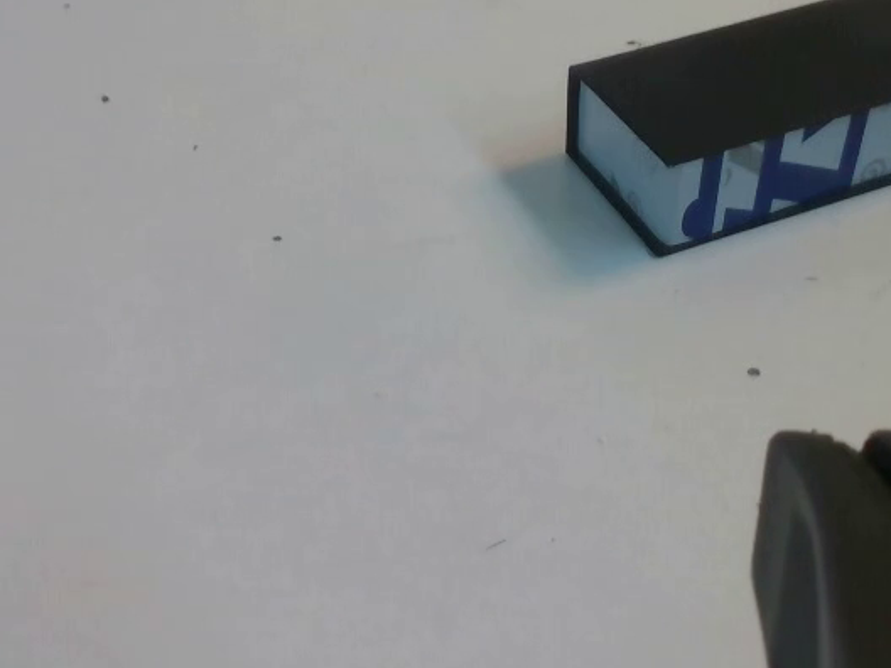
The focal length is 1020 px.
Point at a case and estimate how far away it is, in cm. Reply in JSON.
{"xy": [795, 113], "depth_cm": 31.8}
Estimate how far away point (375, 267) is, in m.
0.33
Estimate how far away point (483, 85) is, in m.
0.40
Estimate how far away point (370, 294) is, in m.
0.32
